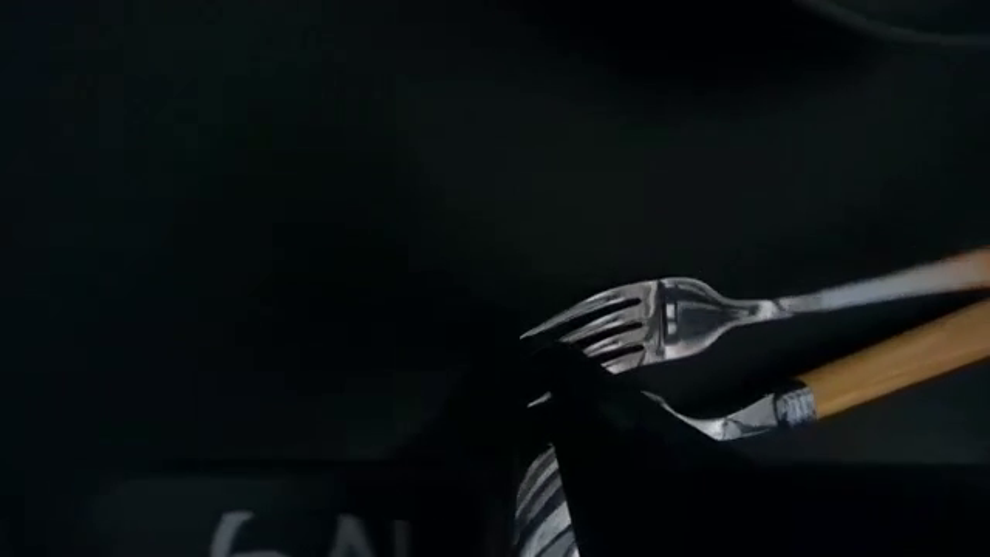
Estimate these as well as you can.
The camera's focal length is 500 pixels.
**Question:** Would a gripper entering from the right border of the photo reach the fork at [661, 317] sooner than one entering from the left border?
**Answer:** yes

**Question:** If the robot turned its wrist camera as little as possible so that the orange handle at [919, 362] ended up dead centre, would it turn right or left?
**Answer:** right

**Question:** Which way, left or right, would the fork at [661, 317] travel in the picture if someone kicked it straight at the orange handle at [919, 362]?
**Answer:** right

